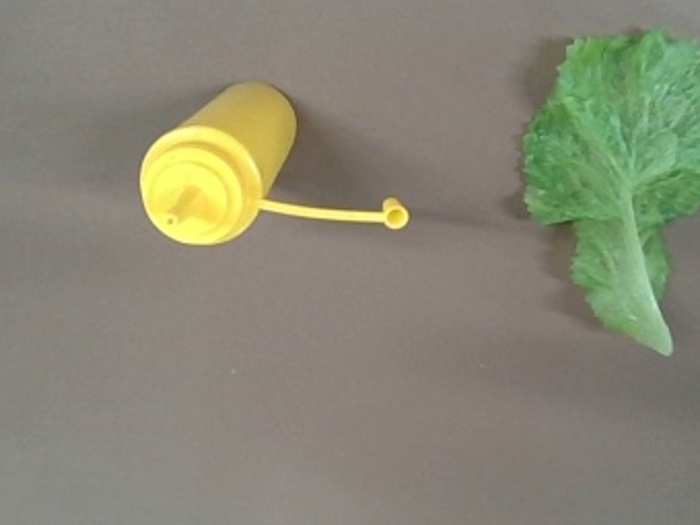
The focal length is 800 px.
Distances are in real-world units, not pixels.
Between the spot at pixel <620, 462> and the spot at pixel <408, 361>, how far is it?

approx. 154 millimetres

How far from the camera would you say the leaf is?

approx. 413 millimetres

